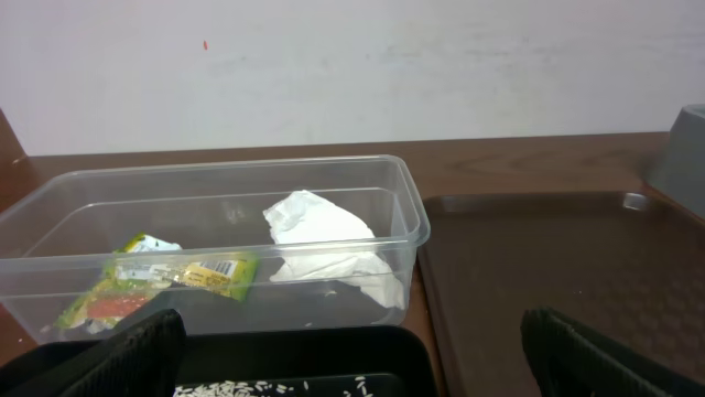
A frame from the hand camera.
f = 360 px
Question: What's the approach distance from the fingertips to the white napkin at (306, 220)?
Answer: About 23.2 cm.

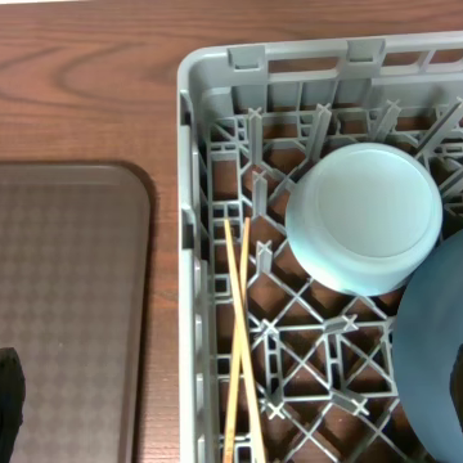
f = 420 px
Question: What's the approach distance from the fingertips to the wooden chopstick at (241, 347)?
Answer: About 19.8 cm.

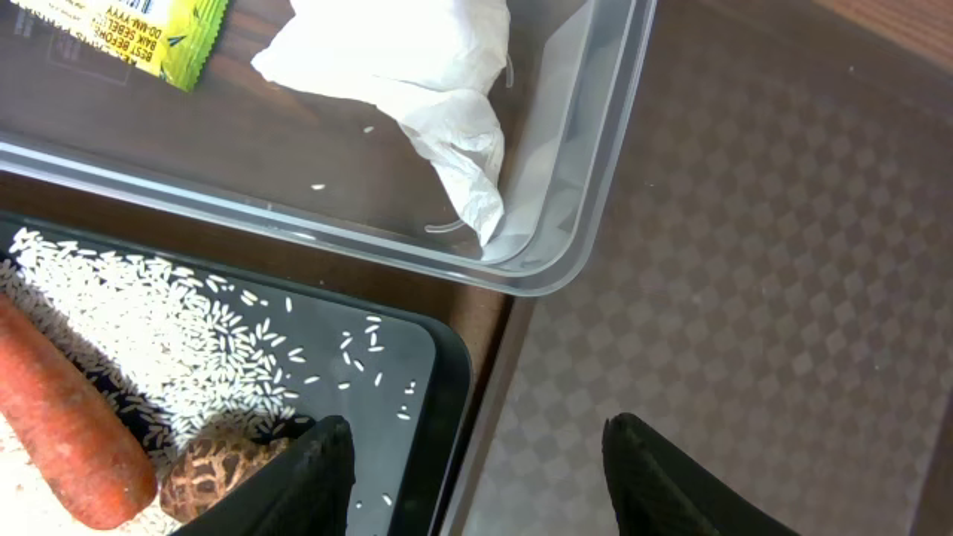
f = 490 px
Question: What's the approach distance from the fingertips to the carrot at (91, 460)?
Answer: About 5.7 cm.

